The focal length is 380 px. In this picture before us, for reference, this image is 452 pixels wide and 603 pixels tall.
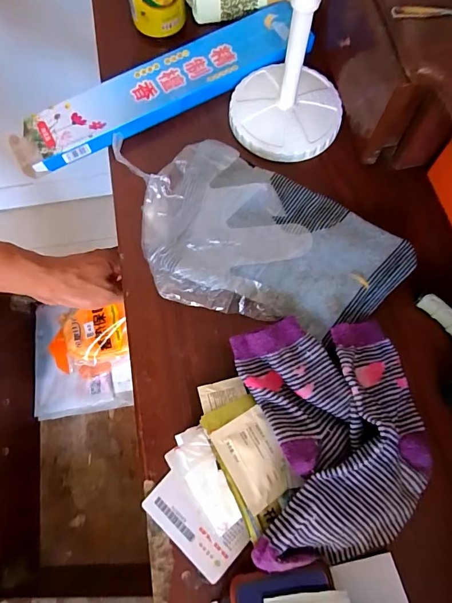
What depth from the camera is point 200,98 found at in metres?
0.44

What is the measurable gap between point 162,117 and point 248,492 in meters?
0.39

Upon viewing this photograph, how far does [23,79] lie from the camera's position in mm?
817

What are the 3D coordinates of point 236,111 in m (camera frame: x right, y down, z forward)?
(0.012, -0.211, 0.422)

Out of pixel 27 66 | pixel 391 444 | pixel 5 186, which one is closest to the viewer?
pixel 391 444

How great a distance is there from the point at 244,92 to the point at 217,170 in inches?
4.66

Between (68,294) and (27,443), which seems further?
(27,443)

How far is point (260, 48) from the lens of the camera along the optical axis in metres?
0.45

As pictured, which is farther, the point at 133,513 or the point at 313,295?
the point at 133,513

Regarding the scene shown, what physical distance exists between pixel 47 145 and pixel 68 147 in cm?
2.6

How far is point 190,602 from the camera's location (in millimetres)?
302

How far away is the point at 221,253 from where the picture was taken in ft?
1.18

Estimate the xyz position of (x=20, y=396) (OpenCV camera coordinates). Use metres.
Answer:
(-0.295, 0.137, 0.546)

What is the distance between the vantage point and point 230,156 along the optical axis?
40.0 cm

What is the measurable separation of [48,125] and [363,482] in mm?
468

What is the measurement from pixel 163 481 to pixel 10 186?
1.09 m

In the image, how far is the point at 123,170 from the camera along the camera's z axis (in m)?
0.40

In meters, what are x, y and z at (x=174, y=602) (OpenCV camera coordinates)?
(-0.041, 0.240, 0.303)

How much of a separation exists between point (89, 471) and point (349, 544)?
38.0cm

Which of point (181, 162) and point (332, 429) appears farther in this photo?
point (181, 162)

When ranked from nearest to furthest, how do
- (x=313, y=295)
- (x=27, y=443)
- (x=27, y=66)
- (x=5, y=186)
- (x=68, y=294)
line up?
(x=313, y=295) → (x=68, y=294) → (x=27, y=443) → (x=27, y=66) → (x=5, y=186)

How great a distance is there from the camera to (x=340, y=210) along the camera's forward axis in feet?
1.27

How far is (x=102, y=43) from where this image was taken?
0.53 meters
